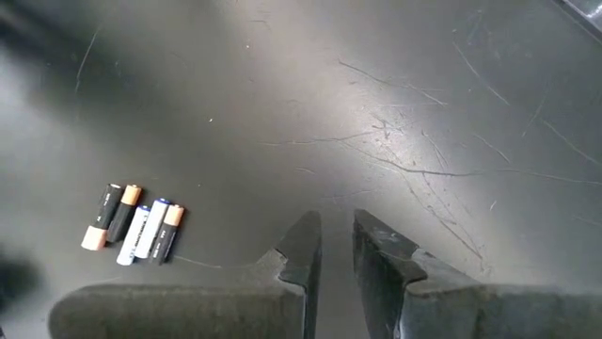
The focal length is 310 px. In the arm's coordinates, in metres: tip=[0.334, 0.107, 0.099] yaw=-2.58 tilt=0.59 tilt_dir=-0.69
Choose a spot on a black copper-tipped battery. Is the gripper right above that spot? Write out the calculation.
Black copper-tipped battery: at (118, 227)
Going straight down, the gripper lands at: (351, 227)
Error right in the picture ~ -0.173 m
Error up in the picture ~ -0.001 m
Picture right, in the arm's axes = (cos(yaw), sin(yaw)) = (cos(-2.58), sin(-2.58)) = (-0.846, -0.533)
Picture up, in the arm's axes = (-sin(yaw), cos(yaw)) = (0.533, -0.846)
Move = error right * picture right + error up * picture up = -0.173 * (-0.846, -0.533) + (-0.001) * (0.533, -0.846) = (0.146, 0.093) m
Goal = tip + move = (0.334, 0.107) + (0.146, 0.093) = (0.480, 0.200) m
Distance to move = sqrt(0.146**2 + 0.093**2) = 0.173 m
Lined up (within 0.02 m)? 0.173 >= 0.02, so no
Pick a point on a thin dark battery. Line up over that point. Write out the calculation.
Thin dark battery: at (95, 238)
Going straight down, the gripper lands at: (351, 227)
Error right in the picture ~ -0.187 m
Error up in the picture ~ -0.010 m
Picture right, in the arm's axes = (cos(yaw), sin(yaw)) = (cos(-2.58), sin(-2.58)) = (-0.846, -0.533)
Picture up, in the arm's axes = (-sin(yaw), cos(yaw)) = (0.533, -0.846)
Move = error right * picture right + error up * picture up = -0.187 * (-0.846, -0.533) + (-0.010) * (0.533, -0.846) = (0.153, 0.108) m
Goal = tip + move = (0.334, 0.107) + (0.153, 0.108) = (0.487, 0.215) m
Distance to move = sqrt(0.153**2 + 0.108**2) = 0.187 m
Lined up before moving (within 0.02 m)? 0.187 >= 0.02, so no
